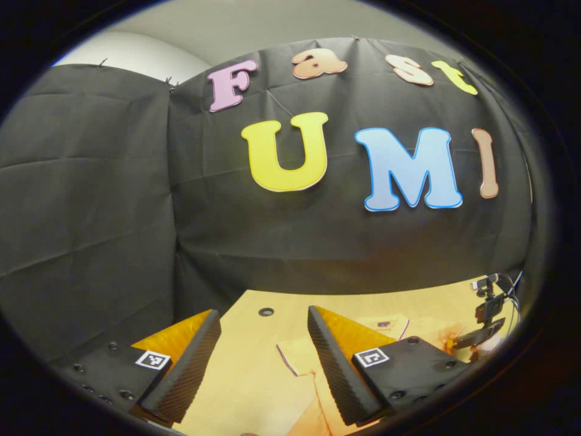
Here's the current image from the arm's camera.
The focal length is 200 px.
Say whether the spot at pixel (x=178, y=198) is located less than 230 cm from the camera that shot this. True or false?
true
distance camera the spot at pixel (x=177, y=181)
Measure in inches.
36.2 in
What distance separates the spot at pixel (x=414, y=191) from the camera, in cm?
61.5 cm
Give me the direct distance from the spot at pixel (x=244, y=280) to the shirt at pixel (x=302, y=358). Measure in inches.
21.0 in
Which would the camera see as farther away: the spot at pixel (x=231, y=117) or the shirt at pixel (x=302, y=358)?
the spot at pixel (x=231, y=117)
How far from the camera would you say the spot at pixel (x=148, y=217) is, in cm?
79.2 cm
